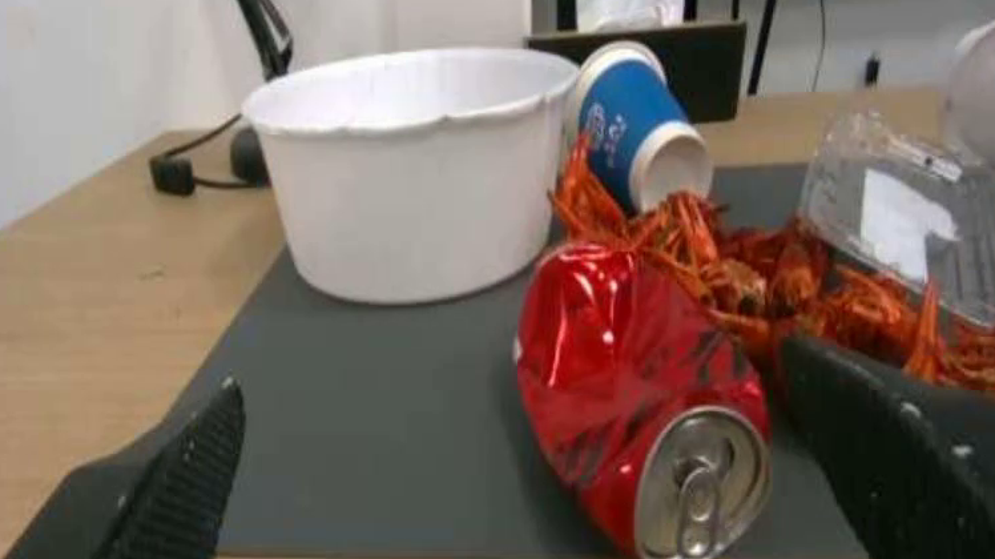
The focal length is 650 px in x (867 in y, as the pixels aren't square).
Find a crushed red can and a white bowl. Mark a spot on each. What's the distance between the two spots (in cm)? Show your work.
Crushed red can: at (687, 459), depth ≈ 21.4 cm
White bowl: at (411, 160), depth ≈ 35.6 cm
Gap in the image plane ≈ 14.2 cm
Depth gap = 35.6 - 21.4 = 14.2 cm
Distance = sqrt(gap in the image plane^2 + depth gap^2) = sqrt(14.2^2 + 14.2^2) = 20.1 cm
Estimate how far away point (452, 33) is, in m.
0.750
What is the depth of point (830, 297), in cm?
30.8
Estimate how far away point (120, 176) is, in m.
0.714
